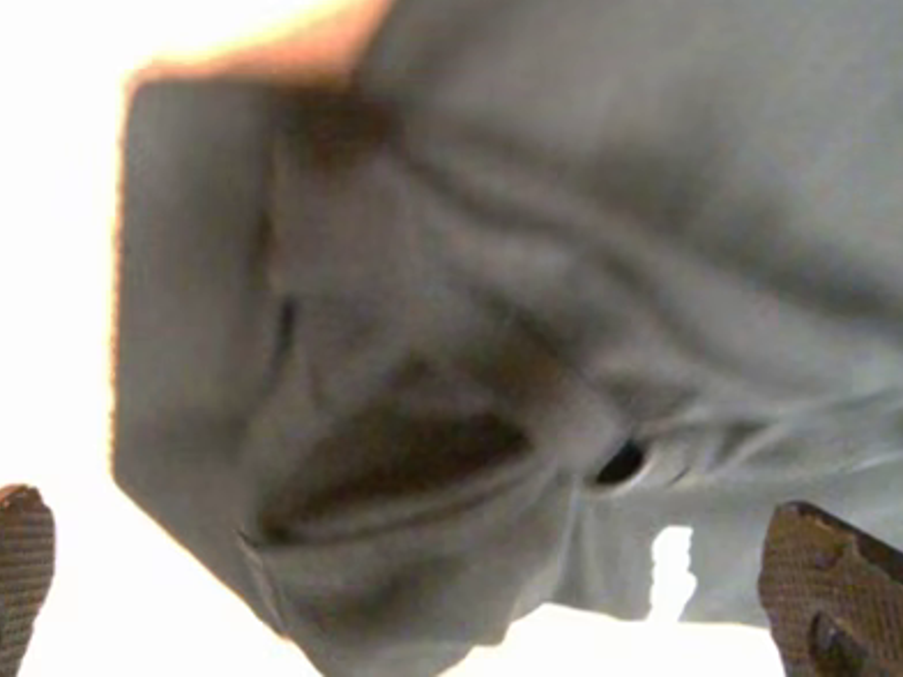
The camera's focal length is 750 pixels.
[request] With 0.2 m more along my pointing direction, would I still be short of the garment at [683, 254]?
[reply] No
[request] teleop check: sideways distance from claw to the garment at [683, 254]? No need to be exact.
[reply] Right: 0.08 m
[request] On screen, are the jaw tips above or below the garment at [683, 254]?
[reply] Below
